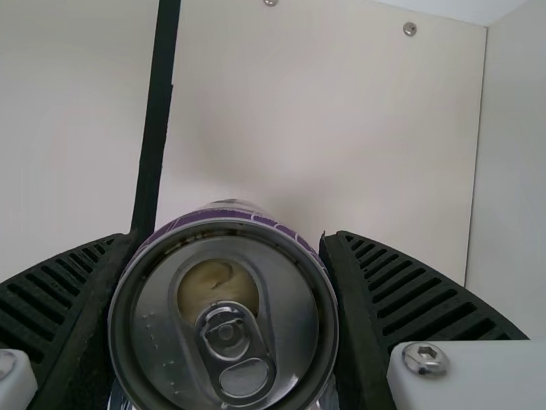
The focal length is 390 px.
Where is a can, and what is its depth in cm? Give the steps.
Pixel: (224, 325)
Endpoints: (129, 264), (321, 392)
Apparent size = √((321 - 129)² + (392 - 264)²) = 231 px
Actual size ≈ 5.6 cm
Distance from the camera = focal length × actual size / apparent size = 390 × 5.6 / 231 = 9.5 cm
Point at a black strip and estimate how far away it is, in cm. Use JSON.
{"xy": [160, 92], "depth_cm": 33.8}
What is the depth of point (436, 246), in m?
0.378
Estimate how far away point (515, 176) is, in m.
0.343
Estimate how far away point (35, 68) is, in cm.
32.1
